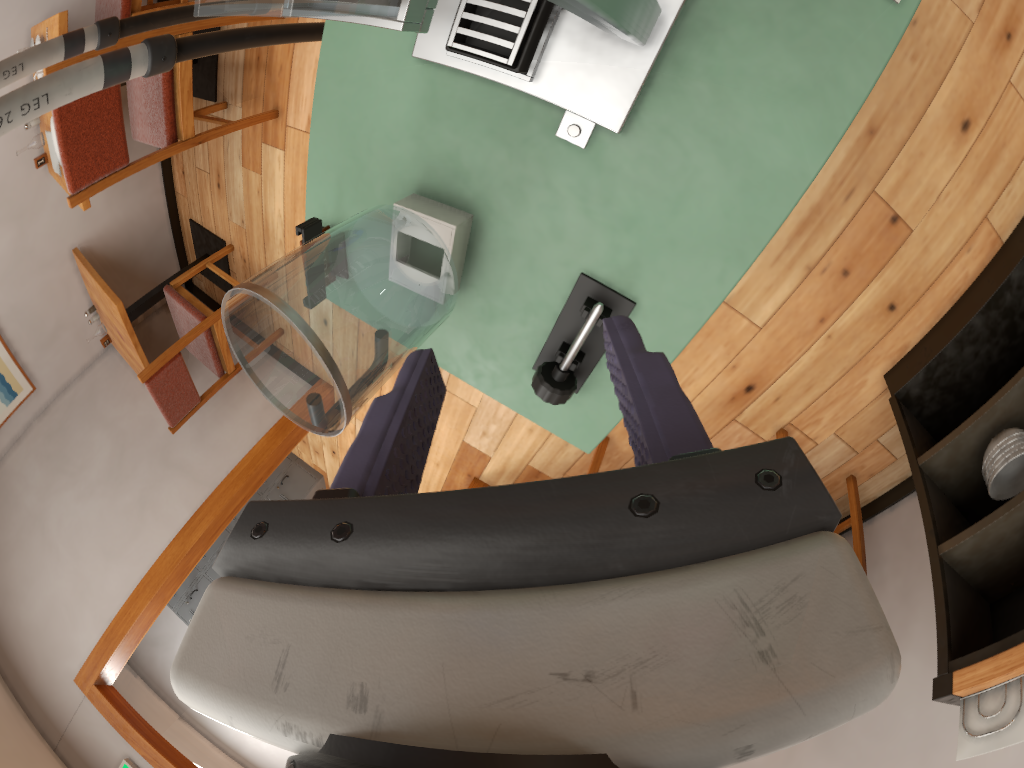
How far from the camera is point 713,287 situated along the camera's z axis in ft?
0.932

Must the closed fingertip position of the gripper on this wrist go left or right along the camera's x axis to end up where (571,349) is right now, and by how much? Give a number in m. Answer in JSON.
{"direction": "right", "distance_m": 0.047}

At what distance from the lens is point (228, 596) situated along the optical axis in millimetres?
53

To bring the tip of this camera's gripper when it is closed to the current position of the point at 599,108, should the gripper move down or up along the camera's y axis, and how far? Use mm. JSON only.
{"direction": "up", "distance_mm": 173}

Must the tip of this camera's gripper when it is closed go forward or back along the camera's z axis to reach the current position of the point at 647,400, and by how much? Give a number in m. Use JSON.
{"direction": "back", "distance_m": 0.055}

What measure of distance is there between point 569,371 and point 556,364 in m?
0.013

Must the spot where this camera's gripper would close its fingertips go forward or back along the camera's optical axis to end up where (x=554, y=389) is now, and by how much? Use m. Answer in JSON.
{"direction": "forward", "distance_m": 0.212}

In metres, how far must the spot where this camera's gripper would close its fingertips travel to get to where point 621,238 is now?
0.190

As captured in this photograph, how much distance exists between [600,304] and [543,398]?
106mm

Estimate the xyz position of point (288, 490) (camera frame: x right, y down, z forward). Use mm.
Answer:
(-1895, 903, 3065)

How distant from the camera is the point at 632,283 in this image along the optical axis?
313 mm

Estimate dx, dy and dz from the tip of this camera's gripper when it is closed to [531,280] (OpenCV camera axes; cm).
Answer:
(1.4, -7.9, 19.8)

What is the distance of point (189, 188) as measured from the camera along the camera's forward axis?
163.0 centimetres

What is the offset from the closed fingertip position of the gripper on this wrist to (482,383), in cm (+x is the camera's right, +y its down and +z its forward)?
(-3.6, 1.0, 31.0)

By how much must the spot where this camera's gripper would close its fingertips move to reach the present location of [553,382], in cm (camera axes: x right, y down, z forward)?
(3.4, 0.9, 21.6)

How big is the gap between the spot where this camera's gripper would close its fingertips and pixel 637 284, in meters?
0.198

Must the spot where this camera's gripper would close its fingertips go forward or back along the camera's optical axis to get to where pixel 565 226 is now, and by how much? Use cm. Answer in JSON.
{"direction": "forward", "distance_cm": 15.3}

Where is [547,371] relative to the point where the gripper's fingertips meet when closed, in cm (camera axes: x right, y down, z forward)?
(2.9, -0.1, 22.2)

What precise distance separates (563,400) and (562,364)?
35 mm

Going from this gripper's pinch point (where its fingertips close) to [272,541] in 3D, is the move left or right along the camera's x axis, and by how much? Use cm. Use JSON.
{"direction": "left", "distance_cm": 4.8}
